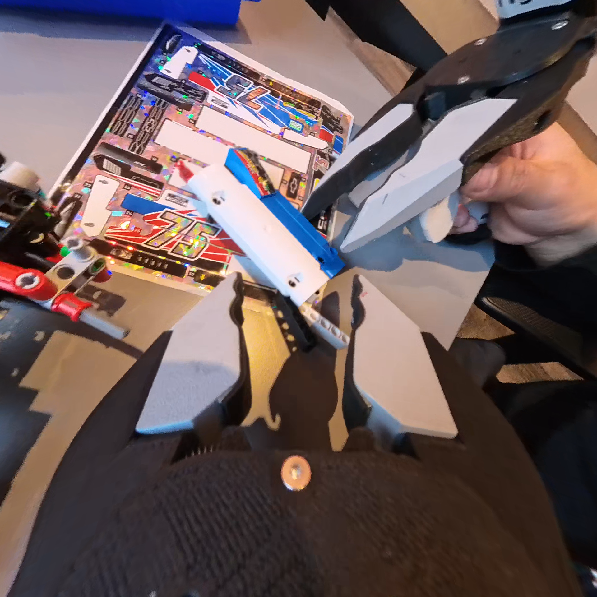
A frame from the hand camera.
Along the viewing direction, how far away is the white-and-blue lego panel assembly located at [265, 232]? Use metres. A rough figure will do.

0.14

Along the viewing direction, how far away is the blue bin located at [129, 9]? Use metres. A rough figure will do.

0.17

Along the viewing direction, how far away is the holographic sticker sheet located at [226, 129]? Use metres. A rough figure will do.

0.18

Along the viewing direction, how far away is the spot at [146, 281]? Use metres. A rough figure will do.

0.14

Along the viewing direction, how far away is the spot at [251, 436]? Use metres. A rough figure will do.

0.13

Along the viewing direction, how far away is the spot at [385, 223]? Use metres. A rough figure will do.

0.13

